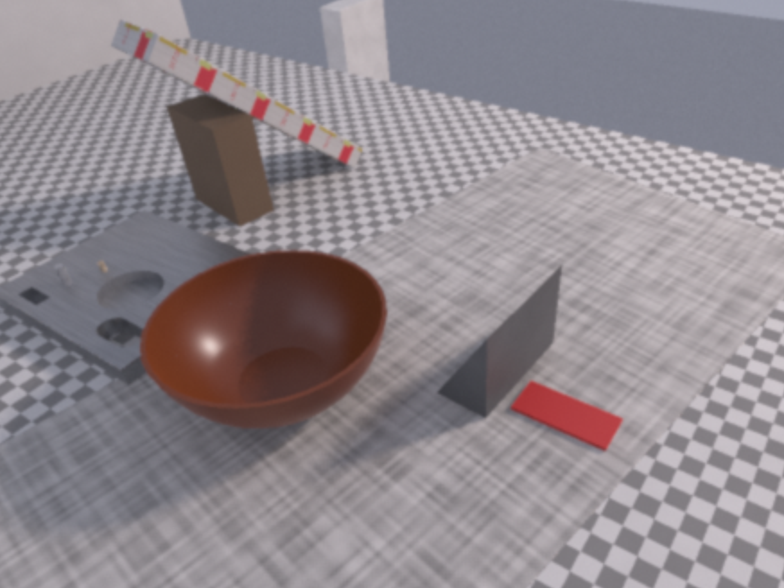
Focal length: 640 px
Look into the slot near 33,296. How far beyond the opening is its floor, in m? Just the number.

0.008

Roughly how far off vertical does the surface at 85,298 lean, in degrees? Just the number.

90

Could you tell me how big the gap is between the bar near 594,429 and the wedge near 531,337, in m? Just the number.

0.007

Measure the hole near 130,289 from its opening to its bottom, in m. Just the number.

0.009

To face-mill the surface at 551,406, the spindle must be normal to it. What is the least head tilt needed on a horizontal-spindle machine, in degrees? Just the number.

90

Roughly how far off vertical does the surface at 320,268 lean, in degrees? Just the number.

16

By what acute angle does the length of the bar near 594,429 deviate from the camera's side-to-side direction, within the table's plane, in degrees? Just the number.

37

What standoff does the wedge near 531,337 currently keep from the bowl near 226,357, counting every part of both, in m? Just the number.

0.048

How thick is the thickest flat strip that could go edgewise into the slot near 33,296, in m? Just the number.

0.012

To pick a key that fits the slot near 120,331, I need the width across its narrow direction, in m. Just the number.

0.022

